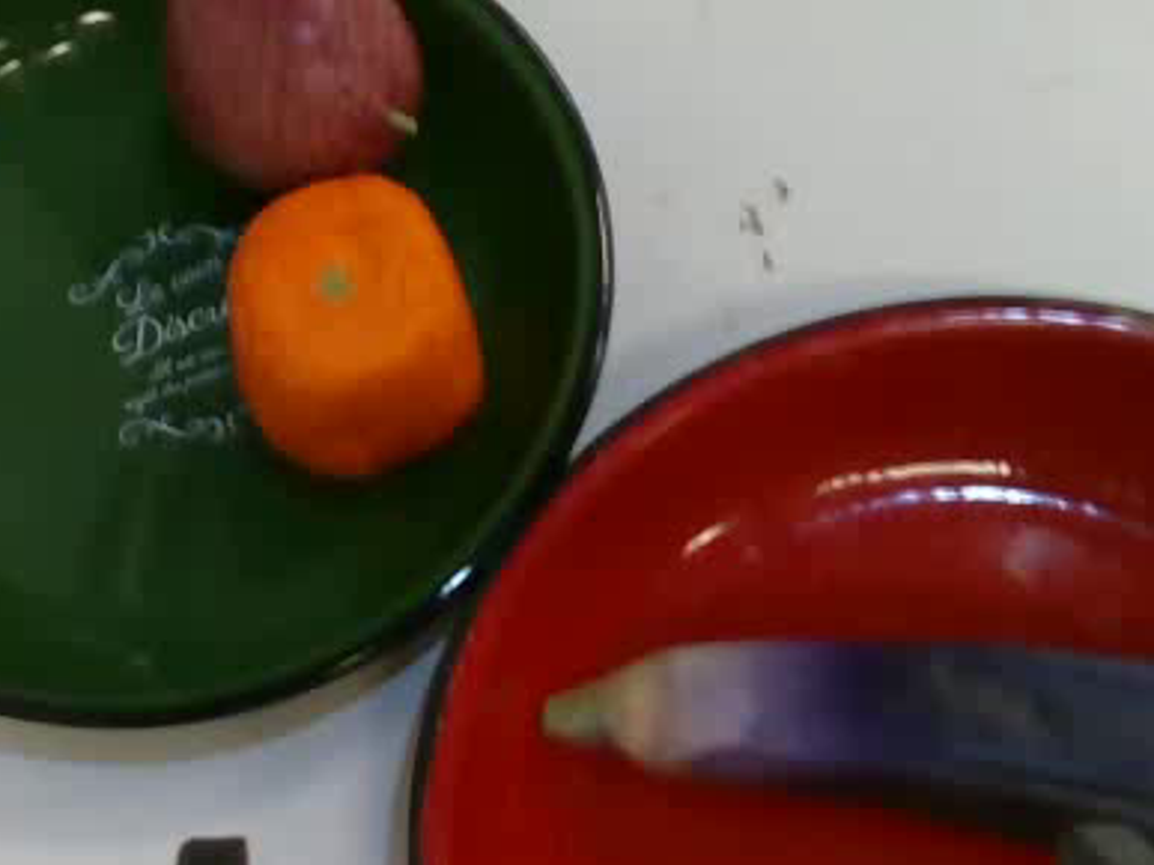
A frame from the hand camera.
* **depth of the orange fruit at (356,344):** 16.0 inches
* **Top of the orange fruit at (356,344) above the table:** 2.0 inches
